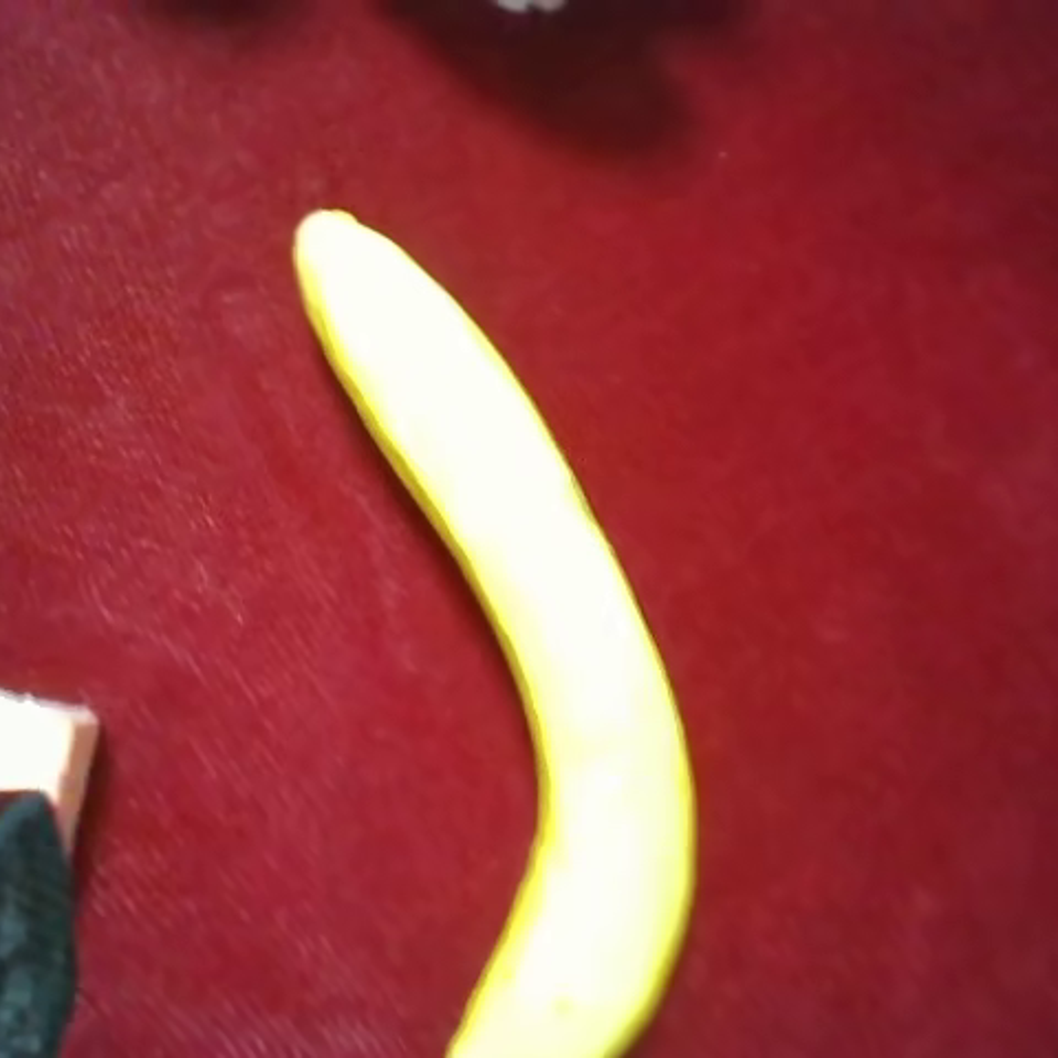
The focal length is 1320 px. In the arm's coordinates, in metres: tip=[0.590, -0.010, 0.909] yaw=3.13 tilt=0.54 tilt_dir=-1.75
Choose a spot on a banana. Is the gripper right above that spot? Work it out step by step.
Banana: pixel (569, 986)
Spot straight below the gripper: (467, 782)
Gap right in the picture ≈ 0.019 m
Gap up in the picture ≈ -0.039 m
Picture right, in the arm's axes = (cos(yaw), sin(yaw)) = (cos(3.13), sin(3.13)) = (-1.000, 0.012)
Picture up, in the arm's axes = (-sin(yaw), cos(yaw)) = (-0.012, -1.000)
Move = gap right × picture right + gap up × picture up = 0.019 × (-1.000, 0.012) + (-0.039) × (-0.012, -1.000) = (-0.019, 0.039) m
Target = tip + move = (0.590, -0.010) + (-0.019, 0.039) = (0.571, 0.029) m
Distance to move = √((-0.019)² + 0.039²) = 0.043 m
Lined up (within 0.02 m)? 0.043 ≥ 0.02, so no
